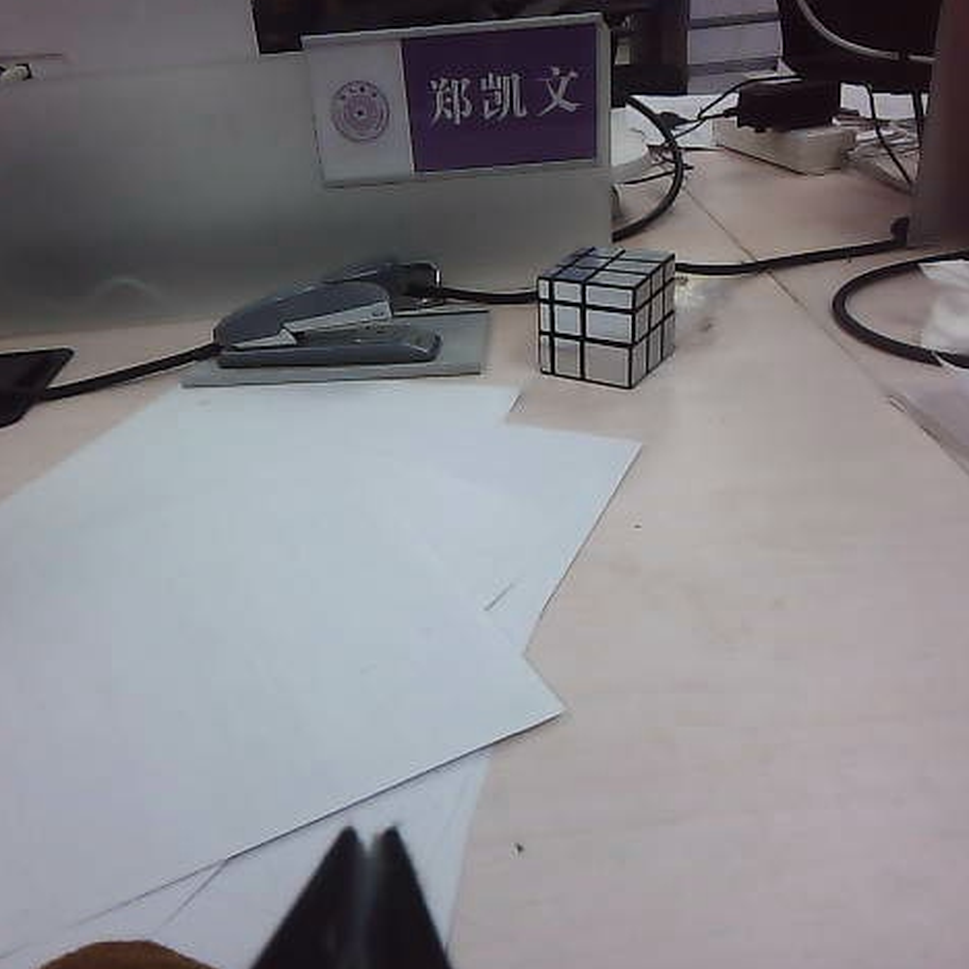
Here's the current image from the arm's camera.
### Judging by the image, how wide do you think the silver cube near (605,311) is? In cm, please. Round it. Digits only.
8

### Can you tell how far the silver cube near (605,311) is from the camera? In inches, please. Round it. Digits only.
20

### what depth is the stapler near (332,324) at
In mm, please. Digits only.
563

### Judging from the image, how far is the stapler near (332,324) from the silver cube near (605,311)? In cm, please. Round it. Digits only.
17

